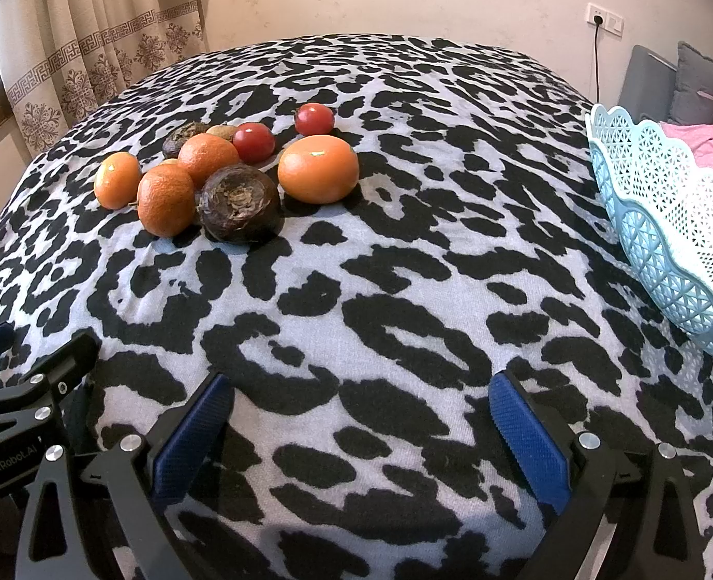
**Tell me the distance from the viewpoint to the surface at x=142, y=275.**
About 14.1 cm.

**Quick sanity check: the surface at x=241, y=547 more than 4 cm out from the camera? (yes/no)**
Yes.

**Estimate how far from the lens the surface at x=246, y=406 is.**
About 10.5 cm.

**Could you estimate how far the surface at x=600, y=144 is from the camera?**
About 10.4 cm.

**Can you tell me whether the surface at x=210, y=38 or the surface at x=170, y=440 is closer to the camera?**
The surface at x=170, y=440.

